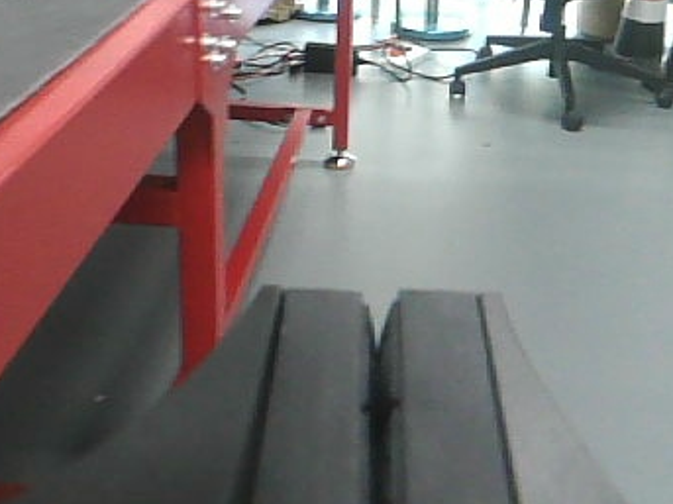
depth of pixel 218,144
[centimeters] About 89.5cm from the camera.
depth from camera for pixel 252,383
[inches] Around 4.0in.
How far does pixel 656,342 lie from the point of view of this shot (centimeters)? Pixel 656,342 sits about 173.0cm away.
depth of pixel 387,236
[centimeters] About 206.8cm.
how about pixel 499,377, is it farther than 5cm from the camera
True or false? True
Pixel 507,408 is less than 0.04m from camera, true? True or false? False
